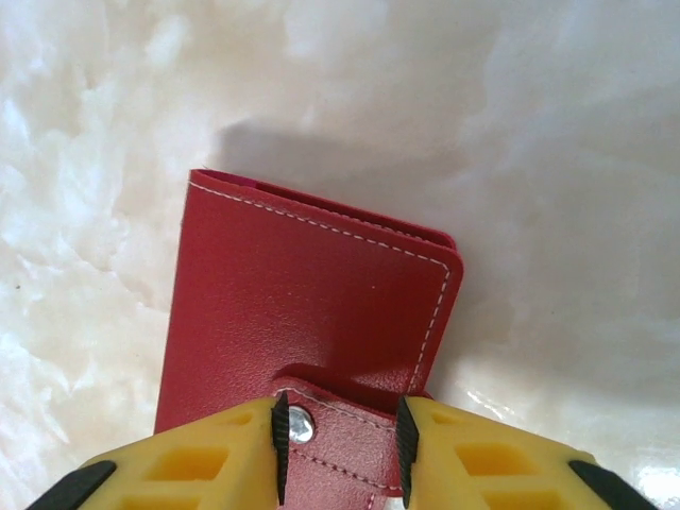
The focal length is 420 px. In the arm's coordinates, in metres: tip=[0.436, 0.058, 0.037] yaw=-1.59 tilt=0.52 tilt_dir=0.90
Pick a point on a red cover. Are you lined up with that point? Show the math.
Red cover: pixel (298, 298)
Going straight down, the gripper lands at: (352, 406)
Error right in the image ≈ -0.013 m
Error up in the image ≈ 0.025 m
Image right, in the arm's axes = (cos(yaw), sin(yaw)) = (cos(-1.59), sin(-1.59)) = (-0.019, -1.000)
Image up, in the arm's axes = (-sin(yaw), cos(yaw)) = (1.000, -0.019)
Move = error right × image right + error up × image up = -0.013 × (-0.019, -1.000) + 0.025 × (1.000, -0.019) = (0.025, 0.013) m
New position = tip + move = (0.436, 0.058) + (0.025, 0.013) = (0.461, 0.071) m
Distance to move = √(0.025² + 0.013²) = 0.028 m
Lined up (within 0.02 m)? 0.028 ≥ 0.02, so no
